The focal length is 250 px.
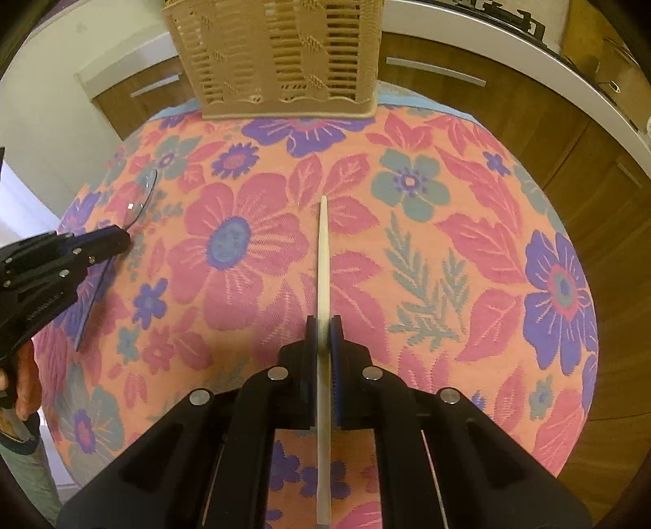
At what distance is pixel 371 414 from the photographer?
66mm

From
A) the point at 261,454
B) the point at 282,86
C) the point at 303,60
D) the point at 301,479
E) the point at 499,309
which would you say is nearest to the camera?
the point at 261,454

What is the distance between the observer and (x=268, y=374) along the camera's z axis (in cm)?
7.7

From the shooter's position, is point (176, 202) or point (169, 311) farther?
point (176, 202)

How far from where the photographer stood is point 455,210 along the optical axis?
0.522ft

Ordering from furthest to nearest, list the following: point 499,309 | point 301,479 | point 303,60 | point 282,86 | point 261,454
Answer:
1. point 282,86
2. point 303,60
3. point 499,309
4. point 301,479
5. point 261,454

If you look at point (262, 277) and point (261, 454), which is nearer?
point (261, 454)

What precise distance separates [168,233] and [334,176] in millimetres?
133

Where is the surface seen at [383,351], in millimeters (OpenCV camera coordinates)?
(31, 47, 127)

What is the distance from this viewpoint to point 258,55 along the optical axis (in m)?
0.147

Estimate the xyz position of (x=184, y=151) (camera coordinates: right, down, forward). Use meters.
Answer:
(-0.139, -0.113, 0.201)

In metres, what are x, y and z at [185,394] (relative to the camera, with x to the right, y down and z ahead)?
(-0.084, 0.078, 0.119)

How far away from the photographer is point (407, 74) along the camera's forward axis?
0.264m

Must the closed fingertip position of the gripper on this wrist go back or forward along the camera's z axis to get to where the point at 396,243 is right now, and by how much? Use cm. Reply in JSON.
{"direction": "forward", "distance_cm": 2.2}

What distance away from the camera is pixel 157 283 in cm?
14.8

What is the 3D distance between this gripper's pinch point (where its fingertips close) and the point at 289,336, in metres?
0.021

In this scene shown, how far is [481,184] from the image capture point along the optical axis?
0.168m

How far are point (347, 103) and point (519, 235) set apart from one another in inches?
7.21

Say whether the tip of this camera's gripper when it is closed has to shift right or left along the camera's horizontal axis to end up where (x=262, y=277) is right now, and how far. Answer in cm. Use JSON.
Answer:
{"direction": "left", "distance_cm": 3.8}

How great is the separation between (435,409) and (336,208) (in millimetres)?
132

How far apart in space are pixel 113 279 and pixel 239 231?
0.121 m

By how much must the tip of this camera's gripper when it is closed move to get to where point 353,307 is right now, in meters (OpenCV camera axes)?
(0.015, -0.013, 0.008)

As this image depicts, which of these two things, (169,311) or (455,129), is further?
(455,129)

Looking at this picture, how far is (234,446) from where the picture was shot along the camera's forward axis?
0.048 metres

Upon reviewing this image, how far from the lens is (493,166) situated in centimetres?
17.6

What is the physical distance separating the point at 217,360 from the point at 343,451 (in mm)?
87
